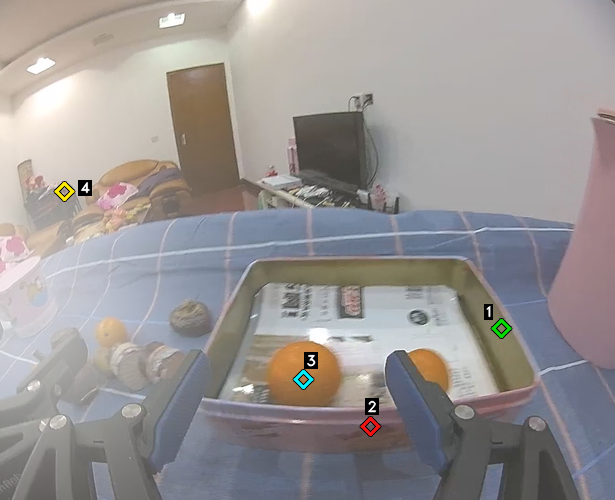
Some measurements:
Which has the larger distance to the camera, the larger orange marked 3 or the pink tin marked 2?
The larger orange

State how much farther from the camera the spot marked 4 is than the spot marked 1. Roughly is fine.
263 centimetres

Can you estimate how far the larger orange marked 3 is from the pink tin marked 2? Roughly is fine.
5 centimetres

